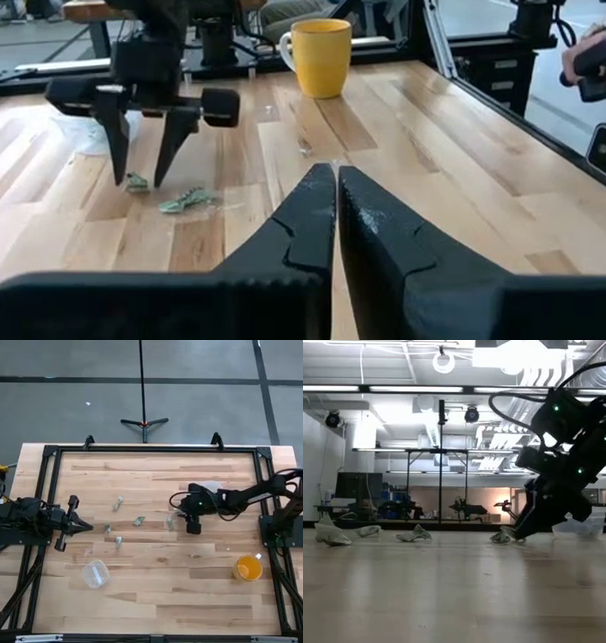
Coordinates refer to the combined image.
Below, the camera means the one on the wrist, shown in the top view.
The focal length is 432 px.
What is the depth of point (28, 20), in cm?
446.8
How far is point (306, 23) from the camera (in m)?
0.626
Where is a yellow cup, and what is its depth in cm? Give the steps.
Pixel: (318, 57)
Endpoints: (314, 18), (314, 97)
Apparent size = 97 - 18 = 79 px
Physical size ~ 11.7 cm
Distance = focal length * physical size / apparent size = 432 * 11.7 / 79 = 64.0 cm
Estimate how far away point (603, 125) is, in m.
0.411
